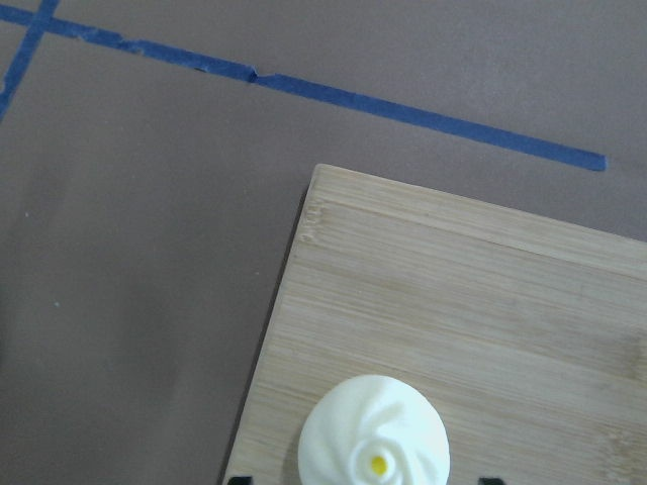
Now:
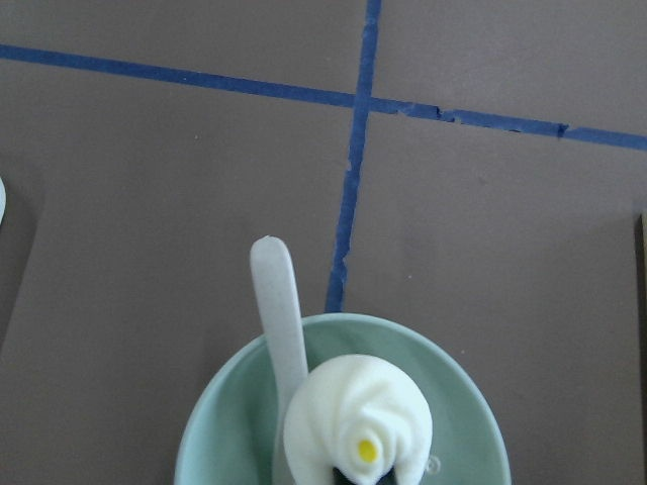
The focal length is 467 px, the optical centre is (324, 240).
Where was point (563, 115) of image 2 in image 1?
[258, 58]
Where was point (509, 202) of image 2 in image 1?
[168, 147]
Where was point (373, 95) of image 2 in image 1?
[55, 15]
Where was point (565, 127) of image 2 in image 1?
[258, 72]
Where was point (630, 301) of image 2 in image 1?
[273, 272]
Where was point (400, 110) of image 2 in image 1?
[80, 35]
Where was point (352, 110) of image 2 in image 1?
[26, 29]
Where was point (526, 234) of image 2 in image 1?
[176, 185]
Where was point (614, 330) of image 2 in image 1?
[244, 302]
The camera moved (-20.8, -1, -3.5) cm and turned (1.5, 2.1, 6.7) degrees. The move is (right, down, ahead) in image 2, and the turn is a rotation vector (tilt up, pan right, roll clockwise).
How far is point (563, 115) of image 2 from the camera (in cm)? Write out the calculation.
Same point in image 1: (258, 58)
Lens distortion: small
Without the rotation = (258, 58) rotated by (-1.5, -2.1, -6.7) degrees = (221, 81)
Parallax in x = 221 − 563 = -342 px
Pixels from centre = 221 − 324 = -103 px
Depth = (focal length × move right − pixels from centre × move ahead) / parallax = (467 × (-20.8) − (-103) × (-3.5)) / (-342) = (-9713.6 − 360.5) / (-342) = -10074.1 / (-342) = 29.5 cm
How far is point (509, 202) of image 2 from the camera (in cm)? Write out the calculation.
Same point in image 1: (168, 147)
Lens distortion: small
Without the rotation = (168, 147) rotated by (-1.5, -2.1, -6.7) degrees = (140, 178)
Parallax in x = 140 − 509 = -369 px
Pixels from centre = 140 − 324 = -184 px
Depth = (focal length × move right − pixels from centre × move ahead) / parallax = (467 × (-20.8) − (-184) × (-3.5)) / (-369) = (-9713.6 − 644) / (-369) = -10357.6 / (-369) = 28.1 cm
